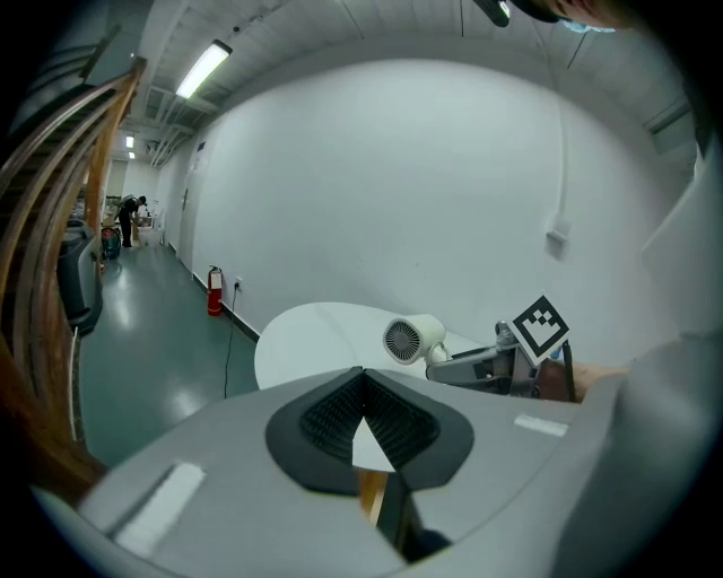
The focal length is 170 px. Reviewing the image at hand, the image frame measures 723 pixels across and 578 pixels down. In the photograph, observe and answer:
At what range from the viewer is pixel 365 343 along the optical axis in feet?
1.46

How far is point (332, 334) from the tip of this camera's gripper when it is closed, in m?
0.35

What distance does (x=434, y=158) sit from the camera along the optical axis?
2.043 ft

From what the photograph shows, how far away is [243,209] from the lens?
3.775 ft

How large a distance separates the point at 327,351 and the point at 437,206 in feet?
2.30

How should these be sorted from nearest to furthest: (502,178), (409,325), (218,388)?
1. (409,325)
2. (502,178)
3. (218,388)

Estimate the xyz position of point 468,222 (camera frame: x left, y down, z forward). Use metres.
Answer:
(-0.445, -0.267, 0.620)

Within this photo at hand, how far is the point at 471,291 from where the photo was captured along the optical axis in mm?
654

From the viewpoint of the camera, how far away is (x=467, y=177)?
587mm

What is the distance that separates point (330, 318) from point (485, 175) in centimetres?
84.8

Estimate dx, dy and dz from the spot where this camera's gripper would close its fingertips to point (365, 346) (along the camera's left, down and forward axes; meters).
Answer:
(-0.002, 0.104, 0.327)

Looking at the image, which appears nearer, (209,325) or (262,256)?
(262,256)

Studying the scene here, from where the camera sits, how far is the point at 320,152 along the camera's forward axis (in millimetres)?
828

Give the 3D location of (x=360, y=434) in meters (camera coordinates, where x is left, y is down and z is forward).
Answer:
(0.001, 0.219, 0.206)

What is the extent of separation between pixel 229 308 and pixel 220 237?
0.70 metres

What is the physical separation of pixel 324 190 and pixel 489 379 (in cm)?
100.4

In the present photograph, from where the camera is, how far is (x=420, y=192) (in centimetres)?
67.2

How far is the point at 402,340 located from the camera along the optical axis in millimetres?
257

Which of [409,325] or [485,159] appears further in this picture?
[485,159]

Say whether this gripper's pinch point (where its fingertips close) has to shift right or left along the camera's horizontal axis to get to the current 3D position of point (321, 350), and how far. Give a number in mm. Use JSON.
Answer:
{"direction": "left", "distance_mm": 99}

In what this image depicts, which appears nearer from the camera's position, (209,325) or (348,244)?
(348,244)

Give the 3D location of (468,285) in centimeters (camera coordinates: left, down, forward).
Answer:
(-45.3, -0.7, 65.6)

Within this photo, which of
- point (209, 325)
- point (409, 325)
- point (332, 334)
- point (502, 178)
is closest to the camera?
point (409, 325)

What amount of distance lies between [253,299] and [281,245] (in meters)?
0.54

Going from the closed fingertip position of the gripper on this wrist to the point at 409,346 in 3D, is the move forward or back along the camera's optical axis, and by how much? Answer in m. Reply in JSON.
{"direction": "forward", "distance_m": 0.139}

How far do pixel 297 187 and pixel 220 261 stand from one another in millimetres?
1137

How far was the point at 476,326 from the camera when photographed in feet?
2.18
